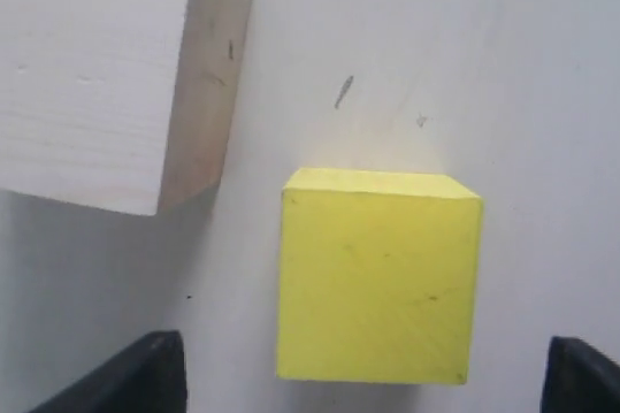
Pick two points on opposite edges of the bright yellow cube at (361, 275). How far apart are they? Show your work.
True size ≈ 5.8 cm
Edge pixels: (281, 272), (475, 281)
Size in the image = √((475 - 281)² + (281 - 272)²) = 194 px
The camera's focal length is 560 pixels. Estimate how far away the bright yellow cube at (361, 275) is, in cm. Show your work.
Distance from the camera = focal length · true size / size in the image = 560 · 5.8 / 194 = 16.7 cm
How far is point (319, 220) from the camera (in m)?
0.166
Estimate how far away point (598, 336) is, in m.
0.241
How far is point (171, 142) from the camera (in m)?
0.146
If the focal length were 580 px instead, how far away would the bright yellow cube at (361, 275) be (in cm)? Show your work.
Distance from the camera = focal length · true size / size in the image = 580 · 5.8 / 194 = 17.3 cm
